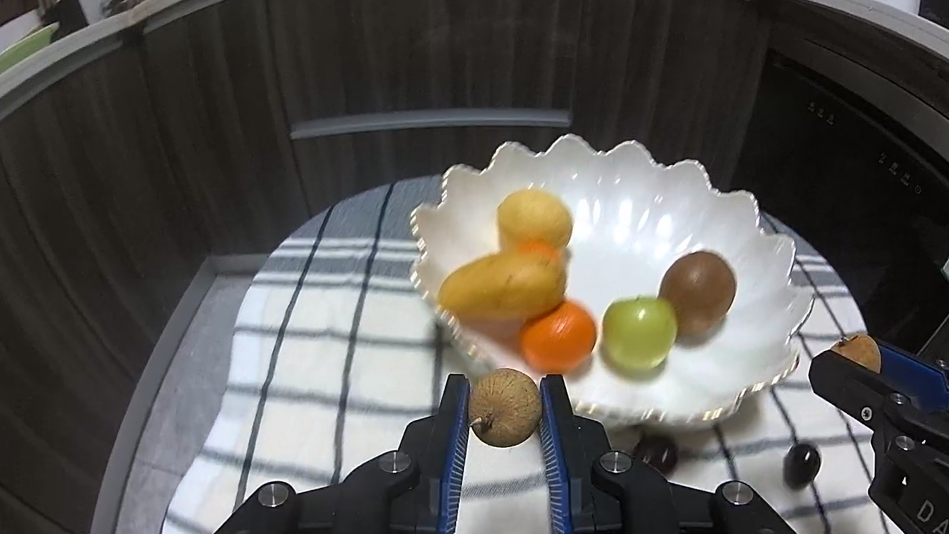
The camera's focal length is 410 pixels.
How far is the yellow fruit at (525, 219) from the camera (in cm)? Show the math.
Physical size: about 5.7 cm
Opposite edges: (497, 220), (572, 218)
Apparent size = sqrt((572 - 497)^2 + (220 - 218)^2) = 75 px
Distance = focal length * physical size / apparent size = 410 * 5.7 / 75 = 31.2 cm
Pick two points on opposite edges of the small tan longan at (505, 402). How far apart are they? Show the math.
Physical size: about 2.2 cm
Opposite edges: (505, 369), (505, 448)
Apparent size = 448 - 369 = 79 px
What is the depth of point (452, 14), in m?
0.60
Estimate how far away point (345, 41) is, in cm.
61.0
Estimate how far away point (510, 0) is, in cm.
58.6
